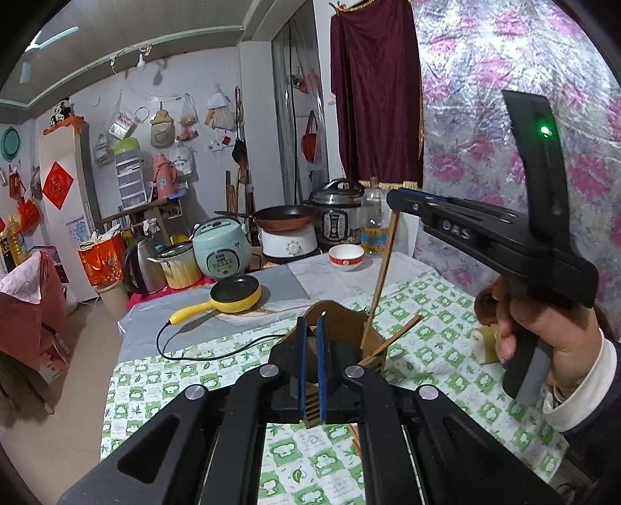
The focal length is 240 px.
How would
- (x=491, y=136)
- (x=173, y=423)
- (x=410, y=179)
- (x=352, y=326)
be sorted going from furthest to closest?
(x=410, y=179), (x=491, y=136), (x=352, y=326), (x=173, y=423)

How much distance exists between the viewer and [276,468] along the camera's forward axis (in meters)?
0.258

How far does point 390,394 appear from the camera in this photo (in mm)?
65

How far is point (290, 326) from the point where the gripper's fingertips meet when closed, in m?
0.453

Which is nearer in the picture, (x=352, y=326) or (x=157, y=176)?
(x=352, y=326)

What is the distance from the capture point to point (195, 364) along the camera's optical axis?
453 mm

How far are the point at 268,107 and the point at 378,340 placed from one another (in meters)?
2.243

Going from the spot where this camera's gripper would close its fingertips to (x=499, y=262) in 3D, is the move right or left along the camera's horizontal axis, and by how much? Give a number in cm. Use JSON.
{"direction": "right", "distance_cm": 9.3}

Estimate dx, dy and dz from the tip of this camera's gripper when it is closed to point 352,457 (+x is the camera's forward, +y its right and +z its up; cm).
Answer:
(13.9, 6.1, -25.6)

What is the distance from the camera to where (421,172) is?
70.7 centimetres

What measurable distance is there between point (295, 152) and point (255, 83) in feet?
2.645

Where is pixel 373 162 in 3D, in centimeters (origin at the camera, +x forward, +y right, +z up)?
(96.7, 27.4, 45.2)

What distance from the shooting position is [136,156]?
1403mm

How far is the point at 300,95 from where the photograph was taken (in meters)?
1.956

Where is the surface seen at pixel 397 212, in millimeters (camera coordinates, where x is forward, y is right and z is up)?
(203, 78, 47)

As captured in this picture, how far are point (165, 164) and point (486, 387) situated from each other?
2210mm

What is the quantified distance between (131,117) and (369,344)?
259.4 centimetres

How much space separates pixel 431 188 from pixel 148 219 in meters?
1.935

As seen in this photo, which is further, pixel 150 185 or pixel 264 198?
pixel 264 198

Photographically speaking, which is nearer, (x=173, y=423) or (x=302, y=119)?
(x=173, y=423)

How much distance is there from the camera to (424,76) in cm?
52.3

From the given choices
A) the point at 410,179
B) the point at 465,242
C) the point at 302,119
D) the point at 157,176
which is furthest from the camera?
the point at 302,119

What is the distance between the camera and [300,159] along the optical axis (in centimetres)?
230.4

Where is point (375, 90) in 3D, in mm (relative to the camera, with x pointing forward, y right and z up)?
(787, 269, 735)

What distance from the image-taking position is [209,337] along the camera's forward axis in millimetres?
542

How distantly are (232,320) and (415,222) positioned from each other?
0.742 meters

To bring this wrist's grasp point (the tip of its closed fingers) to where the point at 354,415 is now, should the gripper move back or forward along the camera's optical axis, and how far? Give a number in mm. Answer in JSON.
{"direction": "back", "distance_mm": 65}
